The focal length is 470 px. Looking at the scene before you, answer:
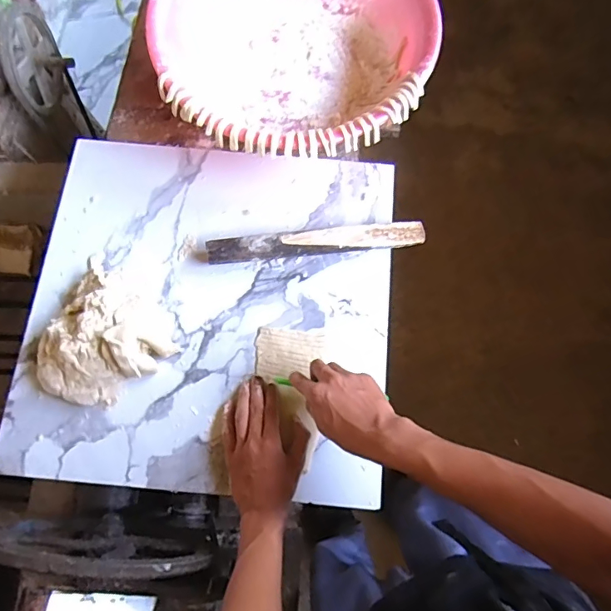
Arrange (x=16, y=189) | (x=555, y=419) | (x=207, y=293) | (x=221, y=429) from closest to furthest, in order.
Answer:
(x=221, y=429), (x=207, y=293), (x=16, y=189), (x=555, y=419)

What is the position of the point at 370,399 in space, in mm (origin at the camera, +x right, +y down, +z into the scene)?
(70, 102, 507)

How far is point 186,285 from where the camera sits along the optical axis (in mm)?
661

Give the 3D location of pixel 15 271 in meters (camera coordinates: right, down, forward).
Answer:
(-0.659, -0.077, 1.062)

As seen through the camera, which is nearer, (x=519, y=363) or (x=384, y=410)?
(x=384, y=410)

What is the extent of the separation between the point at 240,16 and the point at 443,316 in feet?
3.492

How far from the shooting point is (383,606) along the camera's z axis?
0.519 metres

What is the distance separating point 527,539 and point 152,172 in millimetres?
663

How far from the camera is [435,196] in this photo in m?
1.701

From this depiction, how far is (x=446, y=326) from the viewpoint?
149.0cm

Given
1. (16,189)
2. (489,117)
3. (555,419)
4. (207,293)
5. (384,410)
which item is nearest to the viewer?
(384,410)

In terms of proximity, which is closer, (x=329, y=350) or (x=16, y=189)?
(x=329, y=350)

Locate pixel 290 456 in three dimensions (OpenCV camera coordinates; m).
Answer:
(-0.018, 0.184, 0.568)

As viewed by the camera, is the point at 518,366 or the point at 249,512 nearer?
the point at 249,512

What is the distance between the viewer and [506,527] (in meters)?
0.398

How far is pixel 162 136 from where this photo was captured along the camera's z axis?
0.748m

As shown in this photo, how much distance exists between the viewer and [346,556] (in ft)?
3.258

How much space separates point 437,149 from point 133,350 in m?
1.792

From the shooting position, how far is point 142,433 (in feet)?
1.983

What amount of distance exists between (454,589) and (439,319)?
110.6 centimetres

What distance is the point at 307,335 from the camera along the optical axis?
638mm

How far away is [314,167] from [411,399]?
960 mm

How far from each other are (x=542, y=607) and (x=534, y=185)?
5.610ft
